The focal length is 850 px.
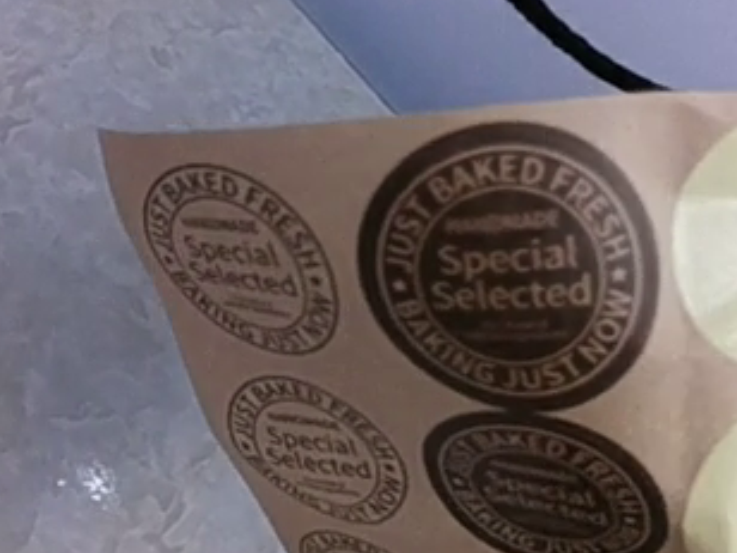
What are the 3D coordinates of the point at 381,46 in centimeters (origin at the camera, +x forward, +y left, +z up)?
(75.1, -1.0, 20.8)

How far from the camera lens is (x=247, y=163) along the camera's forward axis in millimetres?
81

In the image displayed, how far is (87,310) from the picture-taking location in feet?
1.327

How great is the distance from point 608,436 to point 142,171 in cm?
5.5

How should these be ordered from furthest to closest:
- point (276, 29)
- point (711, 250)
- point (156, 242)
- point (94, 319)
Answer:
point (276, 29) → point (94, 319) → point (156, 242) → point (711, 250)

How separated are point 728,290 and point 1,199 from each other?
16.03 inches

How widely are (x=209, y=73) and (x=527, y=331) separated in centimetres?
53.1

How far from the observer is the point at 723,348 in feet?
0.243

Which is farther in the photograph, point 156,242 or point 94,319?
point 94,319

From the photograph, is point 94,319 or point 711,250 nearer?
point 711,250

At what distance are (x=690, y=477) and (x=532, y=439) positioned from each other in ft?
0.054

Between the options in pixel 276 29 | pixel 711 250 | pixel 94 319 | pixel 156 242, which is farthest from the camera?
pixel 276 29

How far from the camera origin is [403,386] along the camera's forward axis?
8.6cm

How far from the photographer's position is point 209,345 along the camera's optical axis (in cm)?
9.8

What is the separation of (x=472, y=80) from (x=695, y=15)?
20.3cm

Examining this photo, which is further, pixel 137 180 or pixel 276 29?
pixel 276 29

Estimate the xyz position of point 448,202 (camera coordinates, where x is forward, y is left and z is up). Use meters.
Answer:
(0.074, -0.007, 0.006)

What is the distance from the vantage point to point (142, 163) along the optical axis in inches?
3.43

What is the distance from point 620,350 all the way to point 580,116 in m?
0.022

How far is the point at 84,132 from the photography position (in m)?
0.471

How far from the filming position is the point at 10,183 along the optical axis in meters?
0.420

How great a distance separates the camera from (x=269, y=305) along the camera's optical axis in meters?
0.089

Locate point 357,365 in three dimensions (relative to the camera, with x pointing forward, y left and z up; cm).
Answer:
(8.7, 0.1, -0.9)
